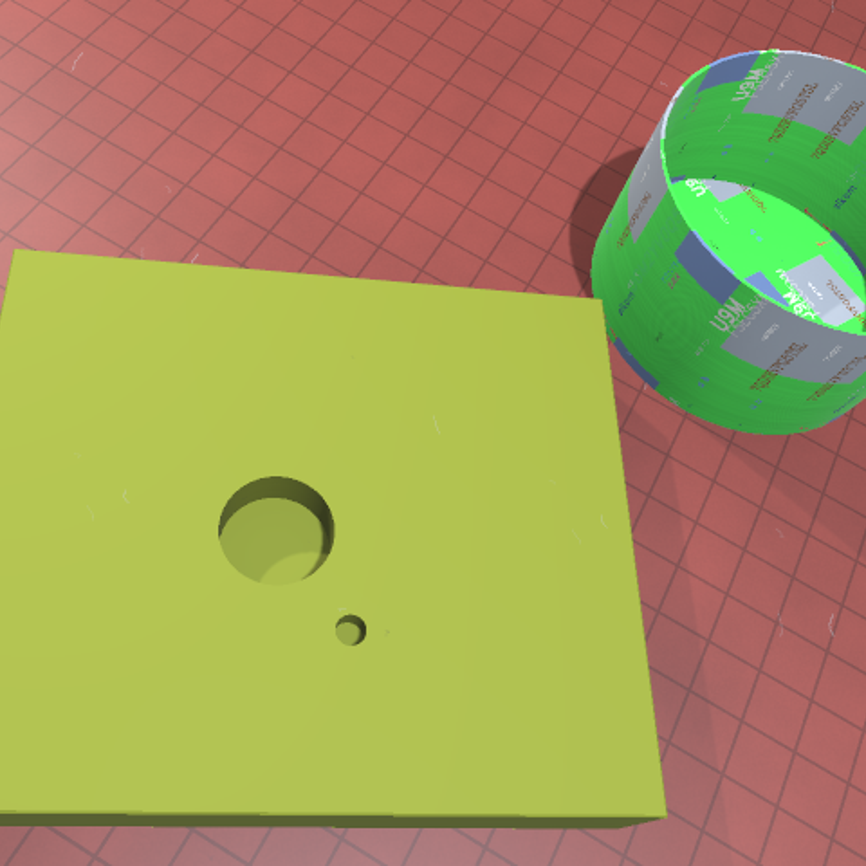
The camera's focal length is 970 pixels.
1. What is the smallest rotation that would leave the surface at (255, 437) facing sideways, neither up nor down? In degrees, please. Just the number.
90
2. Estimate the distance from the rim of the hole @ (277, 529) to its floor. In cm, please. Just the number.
1.4
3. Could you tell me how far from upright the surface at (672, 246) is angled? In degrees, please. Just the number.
0
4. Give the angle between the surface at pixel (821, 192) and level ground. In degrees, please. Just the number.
89
